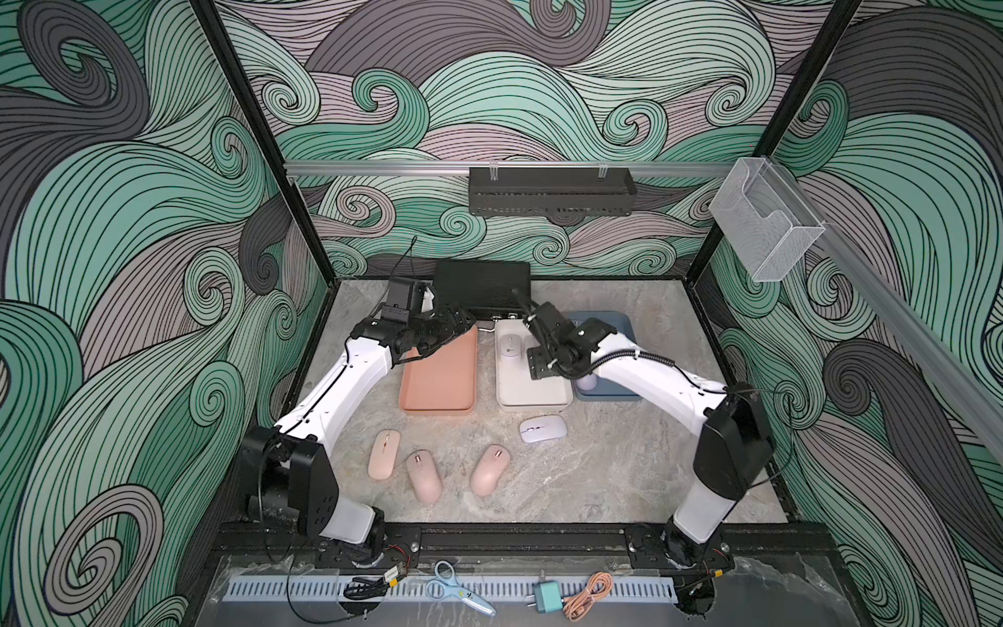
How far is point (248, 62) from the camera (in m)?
0.80
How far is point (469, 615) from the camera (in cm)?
68.3
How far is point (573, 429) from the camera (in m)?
0.91
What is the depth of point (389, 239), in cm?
116.0
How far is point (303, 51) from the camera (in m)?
0.79
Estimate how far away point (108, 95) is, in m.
0.56
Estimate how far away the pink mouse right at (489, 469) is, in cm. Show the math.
Physical size ≈ 11.2 cm
Opposite edges: (477, 493), (501, 445)
Size in the image = √((501 - 477)² + (493 - 445)²) = 54 px
Focal length ≈ 380 px
Depth = focal length · physical size / size in the image = 380 · 11.2 / 54 = 78.8 cm
